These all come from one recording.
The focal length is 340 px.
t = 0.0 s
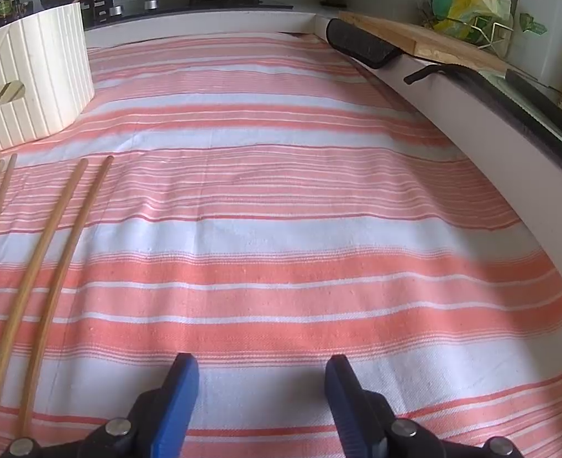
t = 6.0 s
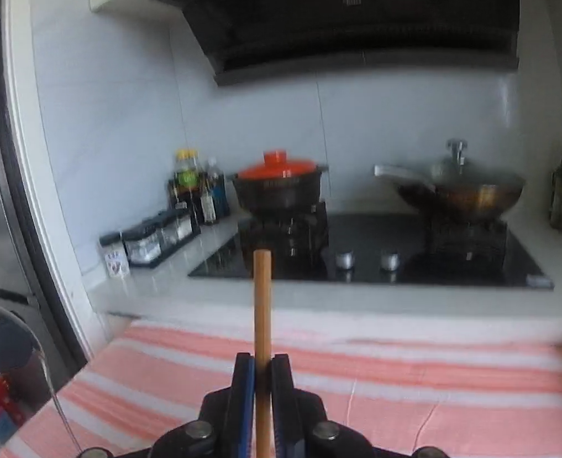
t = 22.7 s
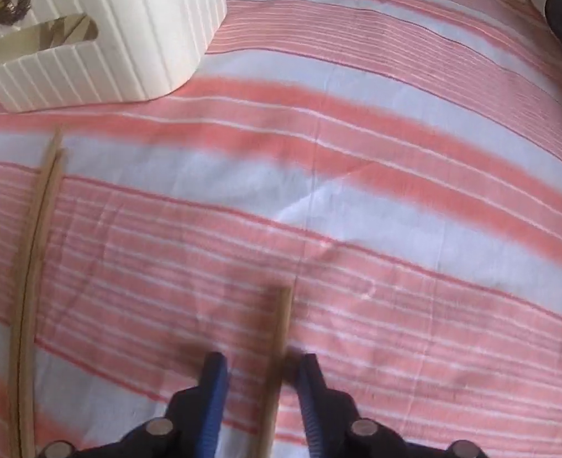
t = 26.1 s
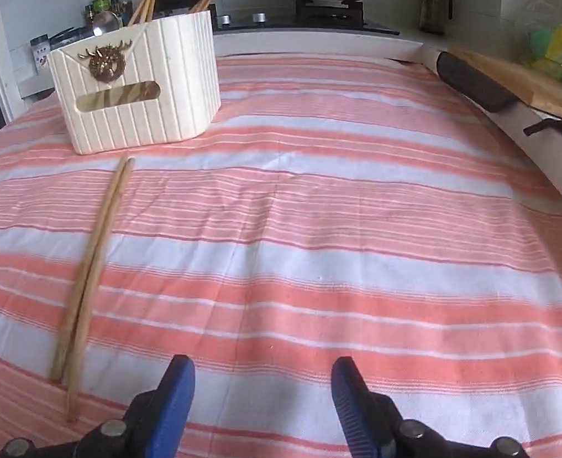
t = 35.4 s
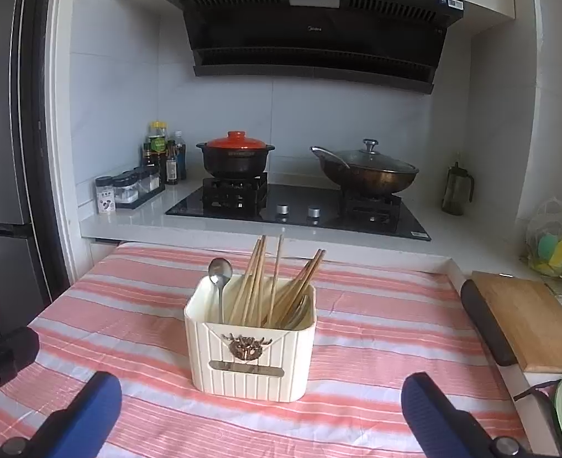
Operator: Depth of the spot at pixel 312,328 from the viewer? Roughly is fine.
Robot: The scene depth at the spot at pixel 312,328 is 39 cm.
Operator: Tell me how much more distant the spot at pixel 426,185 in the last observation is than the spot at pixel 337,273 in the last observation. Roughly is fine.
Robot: Compared with the spot at pixel 337,273 in the last observation, the spot at pixel 426,185 in the last observation is farther from the lens by 52 cm.
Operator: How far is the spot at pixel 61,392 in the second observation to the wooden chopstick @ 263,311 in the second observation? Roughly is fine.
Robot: The estimated distance from the wooden chopstick @ 263,311 in the second observation to the spot at pixel 61,392 in the second observation is 55 cm.
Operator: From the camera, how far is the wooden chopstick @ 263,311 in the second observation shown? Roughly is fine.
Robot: Relative to the camera, the wooden chopstick @ 263,311 in the second observation shown sits at a depth of 13 cm.
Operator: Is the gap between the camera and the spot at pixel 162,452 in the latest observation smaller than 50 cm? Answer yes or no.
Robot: Yes
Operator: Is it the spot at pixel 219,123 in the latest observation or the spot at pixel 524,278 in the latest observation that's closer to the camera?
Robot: Depth-wise, of the spot at pixel 219,123 in the latest observation and the spot at pixel 524,278 in the latest observation, the nearer is the spot at pixel 524,278 in the latest observation.
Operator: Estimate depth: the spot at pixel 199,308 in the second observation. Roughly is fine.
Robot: The range from the camera to the spot at pixel 199,308 in the second observation is 61 cm.
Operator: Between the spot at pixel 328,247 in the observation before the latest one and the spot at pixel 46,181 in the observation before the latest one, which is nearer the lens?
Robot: Looking at the spot at pixel 46,181 in the observation before the latest one and the spot at pixel 328,247 in the observation before the latest one, the camera sits closer to the spot at pixel 328,247 in the observation before the latest one.
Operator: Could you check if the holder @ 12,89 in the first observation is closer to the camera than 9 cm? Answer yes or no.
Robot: No
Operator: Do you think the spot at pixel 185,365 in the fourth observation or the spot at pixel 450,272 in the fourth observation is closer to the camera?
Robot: For the spot at pixel 185,365 in the fourth observation versus the spot at pixel 450,272 in the fourth observation, closer to the camera is the spot at pixel 185,365 in the fourth observation.
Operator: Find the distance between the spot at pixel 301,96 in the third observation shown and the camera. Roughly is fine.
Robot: Seen from the camera, the spot at pixel 301,96 in the third observation shown lies at a depth of 17 cm.
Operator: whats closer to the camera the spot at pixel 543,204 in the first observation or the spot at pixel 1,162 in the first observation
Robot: The spot at pixel 543,204 in the first observation and the spot at pixel 1,162 in the first observation differ in depth, and the closer of them is the spot at pixel 543,204 in the first observation.
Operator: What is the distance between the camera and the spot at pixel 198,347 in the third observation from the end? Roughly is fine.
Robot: The distance from the camera to the spot at pixel 198,347 in the third observation from the end comes out to 12 cm.
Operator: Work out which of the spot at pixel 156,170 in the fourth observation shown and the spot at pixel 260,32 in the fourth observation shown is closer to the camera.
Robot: For the spot at pixel 156,170 in the fourth observation shown versus the spot at pixel 260,32 in the fourth observation shown, closer to the camera is the spot at pixel 156,170 in the fourth observation shown.
